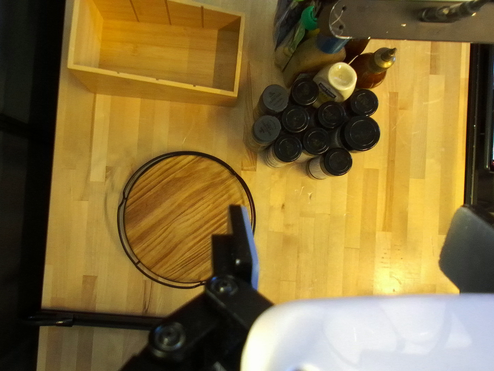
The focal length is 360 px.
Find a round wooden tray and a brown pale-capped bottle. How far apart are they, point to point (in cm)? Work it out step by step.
Round wooden tray: pixel (181, 191), depth ~ 64.8 cm
Brown pale-capped bottle: pixel (371, 65), depth ~ 53.5 cm
Difference across the image ~ 34.3 cm
Depth difference = 64.8 - 53.5 = 11.3 cm
Total distance = sqrt(difference across the image**2 + depth difference**2) = sqrt(34.3**2 + 11.3**2) = 36.1 cm
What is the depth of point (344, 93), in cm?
54.4
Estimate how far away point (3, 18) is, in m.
0.760
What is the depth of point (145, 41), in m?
0.673
